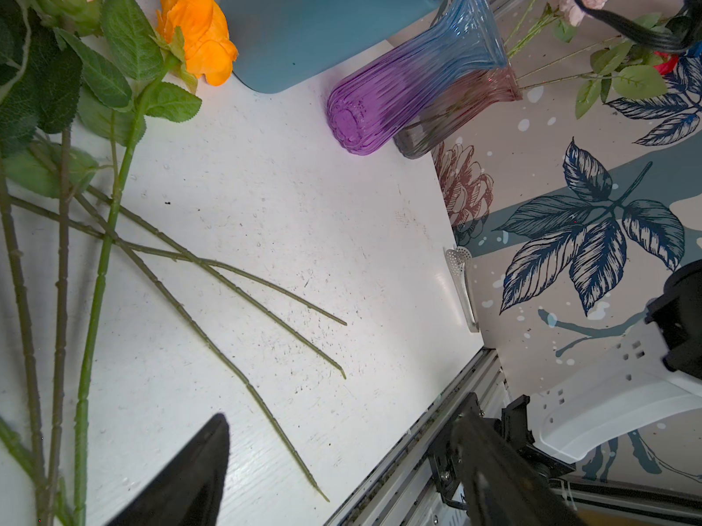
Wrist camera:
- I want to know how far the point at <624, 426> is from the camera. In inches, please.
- 12.4 inches or so.
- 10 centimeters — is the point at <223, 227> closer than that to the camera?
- no
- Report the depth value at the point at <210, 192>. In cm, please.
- Maybe 26.4 centimeters.
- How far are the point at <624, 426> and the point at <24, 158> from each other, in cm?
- 53.8 centimeters or so.
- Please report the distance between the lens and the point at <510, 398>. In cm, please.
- About 73.5 centimeters from the camera.
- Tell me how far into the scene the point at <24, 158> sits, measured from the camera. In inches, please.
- About 6.5 inches.
